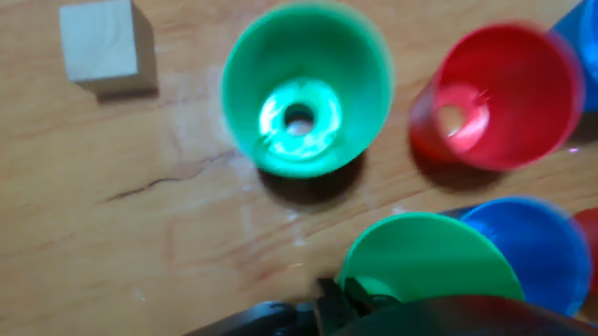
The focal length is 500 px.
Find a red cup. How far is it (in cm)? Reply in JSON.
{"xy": [507, 79], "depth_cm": 31.6}
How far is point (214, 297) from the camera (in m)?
0.370
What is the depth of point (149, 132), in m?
0.373
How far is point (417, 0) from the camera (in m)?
0.360
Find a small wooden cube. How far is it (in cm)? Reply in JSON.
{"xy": [105, 27], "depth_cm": 32.2}
